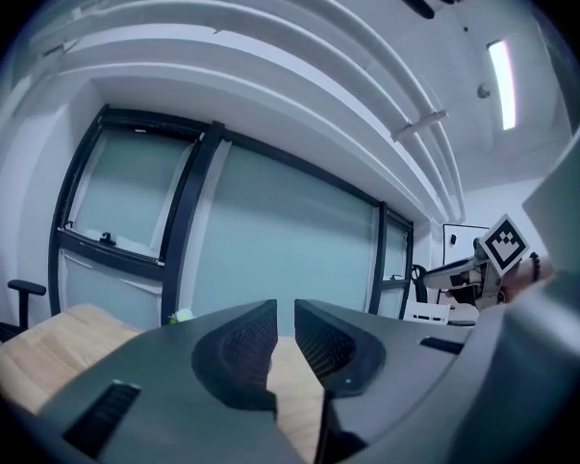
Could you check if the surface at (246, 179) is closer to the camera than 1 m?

yes

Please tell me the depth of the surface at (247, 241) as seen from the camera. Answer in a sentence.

From the lens, the surface at (247, 241) is about 0.844 m away.

